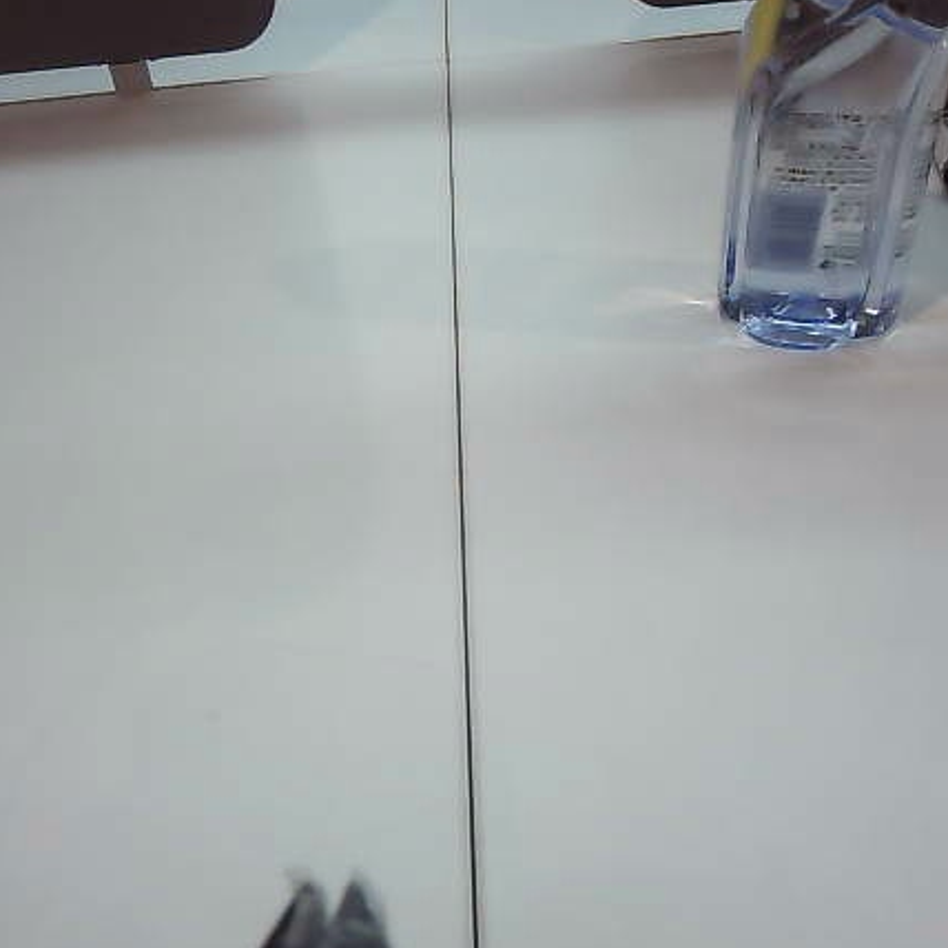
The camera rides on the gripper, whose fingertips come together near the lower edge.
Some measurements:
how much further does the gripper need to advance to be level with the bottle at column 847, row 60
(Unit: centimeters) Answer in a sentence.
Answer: That'd be 26.6 cm.
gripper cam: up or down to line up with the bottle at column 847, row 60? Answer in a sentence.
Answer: Nudge it up.
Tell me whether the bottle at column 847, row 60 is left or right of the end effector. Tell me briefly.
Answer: Right, judging by the image.
